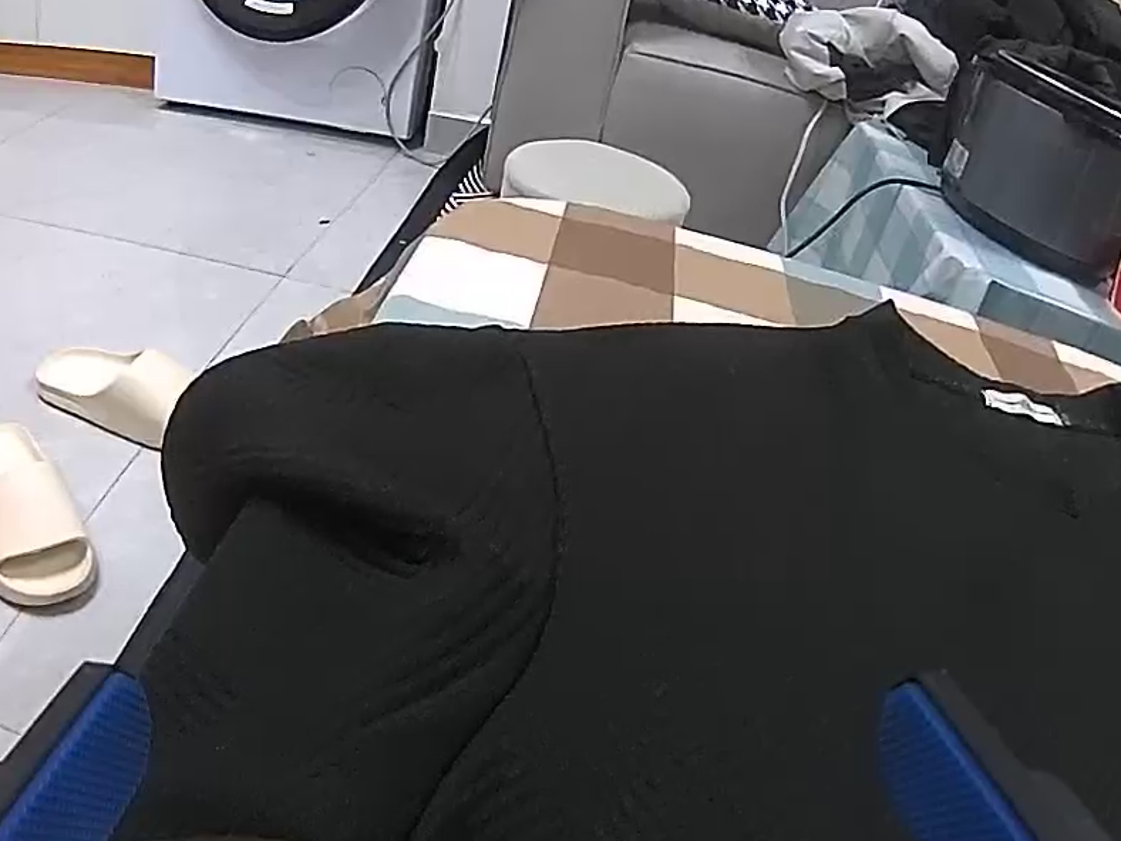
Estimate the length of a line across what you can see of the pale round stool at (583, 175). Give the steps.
Actual size ≈ 28.8 cm
Endpoints: (505, 161), (689, 194)
Size in pixels = √((689 - 505)² + (194 - 161)²) = 187 px
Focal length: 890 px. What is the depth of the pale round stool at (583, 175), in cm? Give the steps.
Depth = focal length × actual size / size in pixels = 890 × 28.8 / 187 = 137.1 cm
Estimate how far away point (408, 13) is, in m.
1.565
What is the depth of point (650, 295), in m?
0.480
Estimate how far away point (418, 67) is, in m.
1.642
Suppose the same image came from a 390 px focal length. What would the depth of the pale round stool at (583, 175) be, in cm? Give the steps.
Depth = focal length × actual size / size in pixels = 390 × 28.8 / 187 = 60.1 cm
